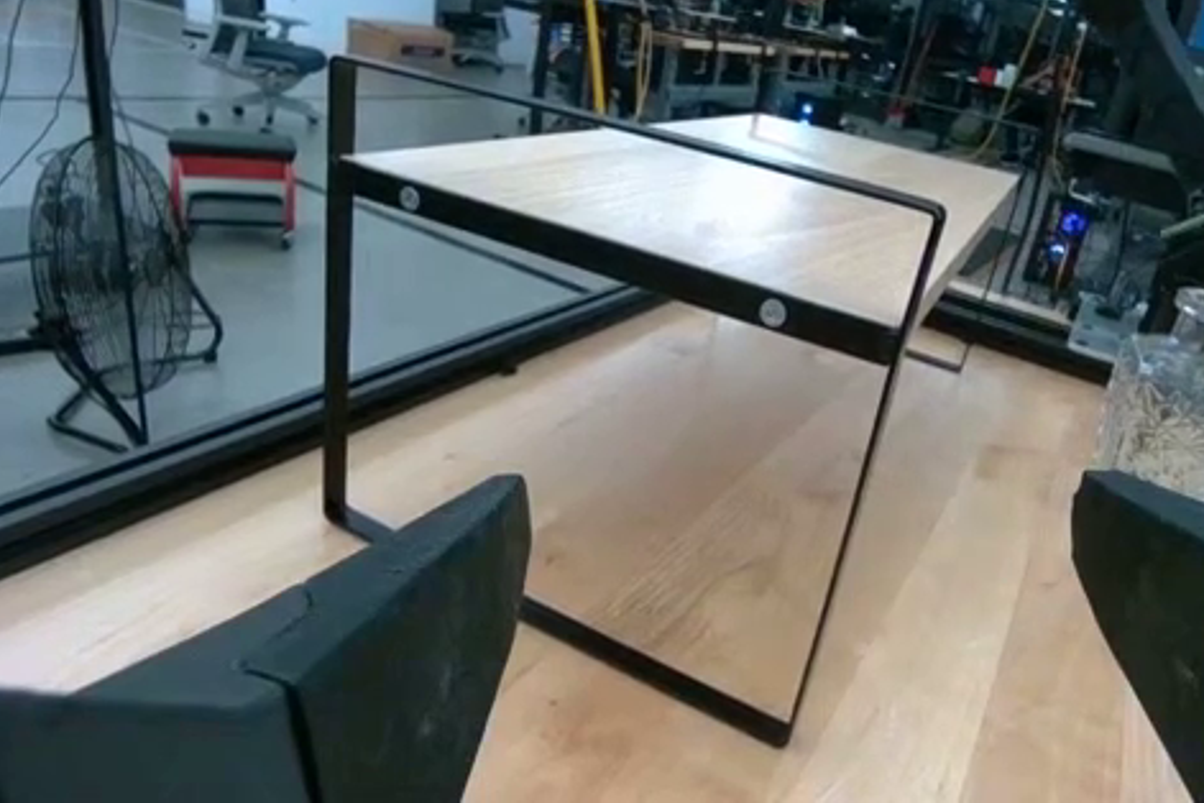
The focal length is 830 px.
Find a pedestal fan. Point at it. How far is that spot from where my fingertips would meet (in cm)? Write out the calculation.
Where the fingertips would meet: at (794, 495), depth ≈ 11.0 cm
Pedestal fan: at (116, 292), depth ≈ 156.0 cm
Ahead = object depth - fingertip depth = 156.0 - 11.0 = 145.0 cm
Right of the fingertips ≈ -115.5 cm
Down from the fingertips ≈ -12.9 cm
Straight-line distance = sqrt(ahead^2 + right^2 + down^2) = sqrt(145.0^2 + (-115.5)^2 + (-12.9)^2) = 185.8 cm
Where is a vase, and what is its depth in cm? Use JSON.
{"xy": [1189, 407], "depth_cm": 37.8}
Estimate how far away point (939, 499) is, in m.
0.429
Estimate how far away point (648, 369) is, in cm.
51.1
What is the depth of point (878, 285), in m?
0.245
